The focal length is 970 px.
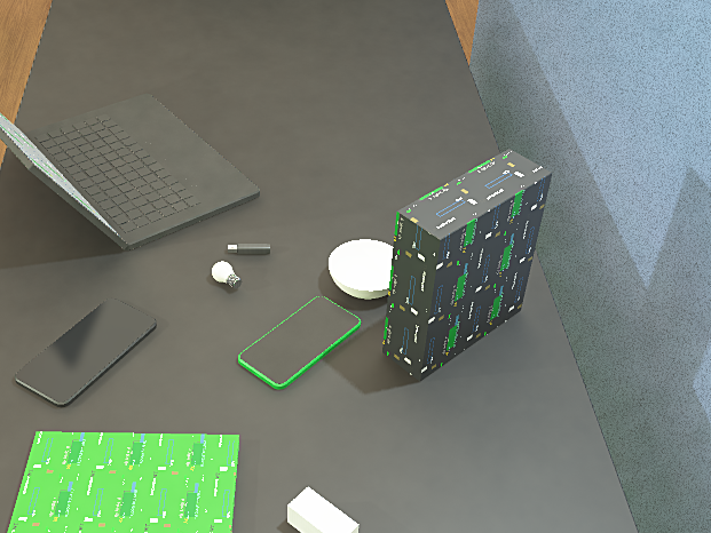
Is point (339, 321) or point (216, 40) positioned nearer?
point (339, 321)

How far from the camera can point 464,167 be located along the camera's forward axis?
1.400 meters

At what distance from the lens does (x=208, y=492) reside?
94.1 centimetres

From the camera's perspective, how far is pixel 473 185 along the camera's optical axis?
3.330ft

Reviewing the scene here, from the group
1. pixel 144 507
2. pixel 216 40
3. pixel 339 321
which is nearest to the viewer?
pixel 144 507

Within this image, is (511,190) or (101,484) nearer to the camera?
(101,484)

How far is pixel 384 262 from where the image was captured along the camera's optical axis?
3.969ft

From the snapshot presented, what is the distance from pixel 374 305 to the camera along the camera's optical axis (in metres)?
1.169

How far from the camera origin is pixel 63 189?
1.111 meters

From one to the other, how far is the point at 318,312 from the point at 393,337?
0.109 metres

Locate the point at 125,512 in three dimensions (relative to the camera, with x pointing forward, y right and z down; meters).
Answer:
(0.918, -0.218, 0.234)

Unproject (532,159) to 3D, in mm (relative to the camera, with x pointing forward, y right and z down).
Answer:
(1821, 334, -201)

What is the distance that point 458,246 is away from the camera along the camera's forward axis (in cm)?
97.7

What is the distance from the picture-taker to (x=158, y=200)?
4.202 feet

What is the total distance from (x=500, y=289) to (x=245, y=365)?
0.301 meters

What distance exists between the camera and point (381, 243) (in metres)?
1.207

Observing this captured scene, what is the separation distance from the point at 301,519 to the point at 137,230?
0.487 metres

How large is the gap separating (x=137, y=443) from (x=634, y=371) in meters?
0.718

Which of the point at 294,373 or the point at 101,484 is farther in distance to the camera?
the point at 294,373

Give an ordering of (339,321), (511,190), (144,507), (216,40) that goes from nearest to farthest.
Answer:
(144,507)
(511,190)
(339,321)
(216,40)

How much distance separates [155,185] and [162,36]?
0.448 metres

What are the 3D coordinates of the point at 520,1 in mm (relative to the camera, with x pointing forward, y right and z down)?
(1882, 321, -515)

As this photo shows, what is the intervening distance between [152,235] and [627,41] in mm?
706
